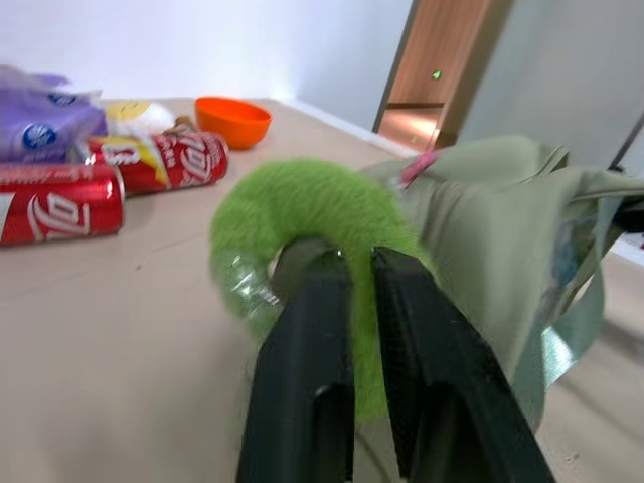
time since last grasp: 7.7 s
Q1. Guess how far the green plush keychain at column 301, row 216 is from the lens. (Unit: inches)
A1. 4.4

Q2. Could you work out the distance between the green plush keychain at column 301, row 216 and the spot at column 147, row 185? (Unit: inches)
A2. 12.1

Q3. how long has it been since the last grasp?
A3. it's been 7.7 seconds since the last grasp.

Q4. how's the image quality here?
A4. bright but a bit blurry

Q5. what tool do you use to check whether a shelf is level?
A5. a spirit level

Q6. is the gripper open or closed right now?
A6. it's nearly closed, with just a narrow gap between the jaws.

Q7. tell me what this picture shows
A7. a black gripper in front of a fuzzy green loop and a pale green fabric bag, with red cans, a purple package and an orange bowl behind them on a light surface.

